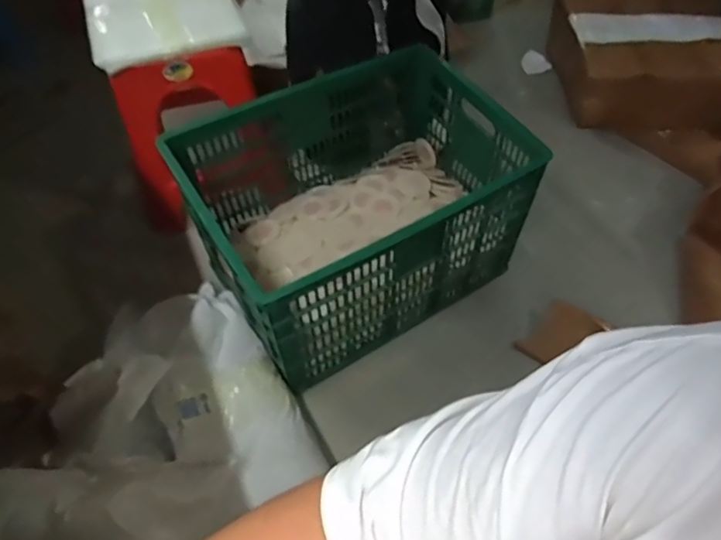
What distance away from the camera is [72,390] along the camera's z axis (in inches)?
41.01

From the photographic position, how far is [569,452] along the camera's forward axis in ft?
0.744

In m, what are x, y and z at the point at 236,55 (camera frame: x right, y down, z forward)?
(-0.276, -0.483, 1.236)

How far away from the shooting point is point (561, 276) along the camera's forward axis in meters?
1.440

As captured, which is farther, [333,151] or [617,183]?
[617,183]

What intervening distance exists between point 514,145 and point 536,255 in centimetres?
42.1

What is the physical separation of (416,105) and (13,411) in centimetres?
105.2

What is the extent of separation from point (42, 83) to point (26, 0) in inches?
10.15

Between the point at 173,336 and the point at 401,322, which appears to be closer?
the point at 173,336

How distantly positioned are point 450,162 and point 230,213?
568 millimetres

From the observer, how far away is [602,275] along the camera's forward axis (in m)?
1.388

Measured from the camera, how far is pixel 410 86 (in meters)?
1.310

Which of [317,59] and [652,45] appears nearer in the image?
[317,59]

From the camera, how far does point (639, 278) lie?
1.340 m

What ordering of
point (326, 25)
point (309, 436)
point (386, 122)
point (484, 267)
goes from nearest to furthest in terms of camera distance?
point (309, 436) → point (326, 25) → point (484, 267) → point (386, 122)

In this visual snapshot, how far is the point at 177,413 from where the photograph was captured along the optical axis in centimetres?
100.0

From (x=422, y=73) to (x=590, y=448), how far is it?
46.13 inches

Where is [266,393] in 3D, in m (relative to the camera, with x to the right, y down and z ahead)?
(-0.178, 0.237, 1.053)

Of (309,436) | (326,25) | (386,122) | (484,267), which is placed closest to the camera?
(309,436)

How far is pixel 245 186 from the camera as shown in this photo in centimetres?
130.4

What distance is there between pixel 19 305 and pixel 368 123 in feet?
2.916

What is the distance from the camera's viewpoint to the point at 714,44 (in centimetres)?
141.8

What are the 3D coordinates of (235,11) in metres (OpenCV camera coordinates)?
(-0.256, -0.537, 1.141)
